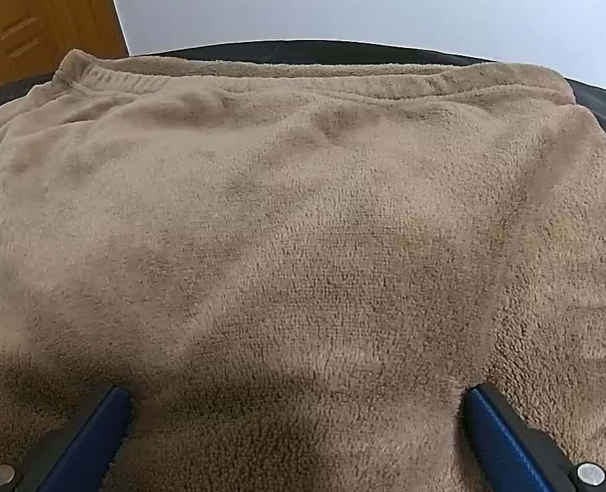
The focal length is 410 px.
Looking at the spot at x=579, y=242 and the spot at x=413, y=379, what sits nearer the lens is the spot at x=413, y=379.
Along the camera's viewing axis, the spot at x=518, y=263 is 118 mm out.
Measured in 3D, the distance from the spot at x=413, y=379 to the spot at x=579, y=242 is 85 mm.
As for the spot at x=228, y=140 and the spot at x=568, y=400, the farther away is the spot at x=228, y=140.
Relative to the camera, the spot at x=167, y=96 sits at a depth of 216 mm.
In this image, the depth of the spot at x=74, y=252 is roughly 126 mm.
